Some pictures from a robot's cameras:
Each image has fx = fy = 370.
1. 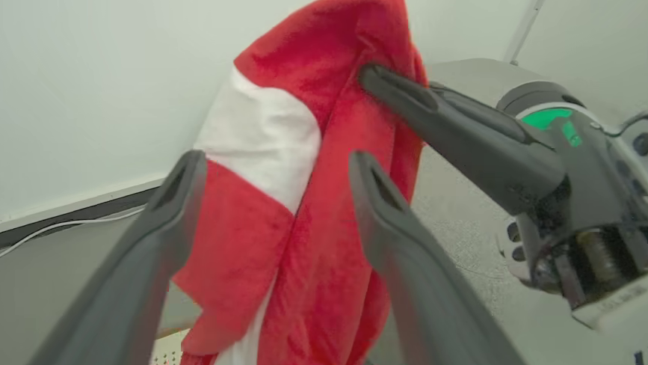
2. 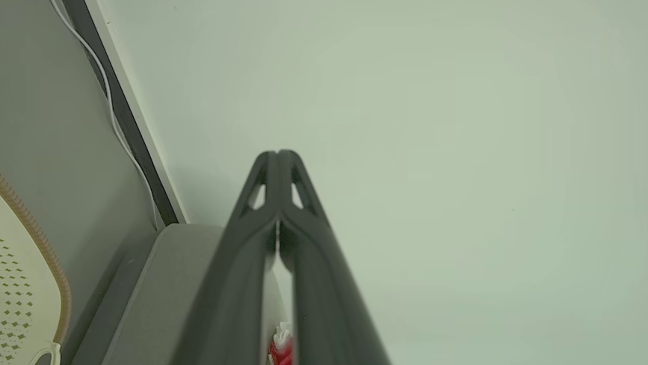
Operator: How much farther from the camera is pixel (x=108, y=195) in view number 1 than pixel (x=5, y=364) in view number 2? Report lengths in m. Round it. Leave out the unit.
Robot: 0.32
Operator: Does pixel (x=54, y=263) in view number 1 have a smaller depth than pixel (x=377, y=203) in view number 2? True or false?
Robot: True
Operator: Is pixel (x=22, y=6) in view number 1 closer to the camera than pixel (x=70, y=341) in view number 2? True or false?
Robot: True
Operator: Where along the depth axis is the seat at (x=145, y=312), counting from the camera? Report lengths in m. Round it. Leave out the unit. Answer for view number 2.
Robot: 0.55
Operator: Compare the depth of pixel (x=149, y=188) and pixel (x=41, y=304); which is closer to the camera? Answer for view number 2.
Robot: pixel (x=41, y=304)
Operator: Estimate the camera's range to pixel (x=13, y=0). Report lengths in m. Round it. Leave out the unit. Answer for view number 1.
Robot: 0.39
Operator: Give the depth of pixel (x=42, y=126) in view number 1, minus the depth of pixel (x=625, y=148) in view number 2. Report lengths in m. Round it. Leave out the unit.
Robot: -0.16
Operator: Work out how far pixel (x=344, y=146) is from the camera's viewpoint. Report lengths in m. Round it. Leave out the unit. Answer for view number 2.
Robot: 0.69
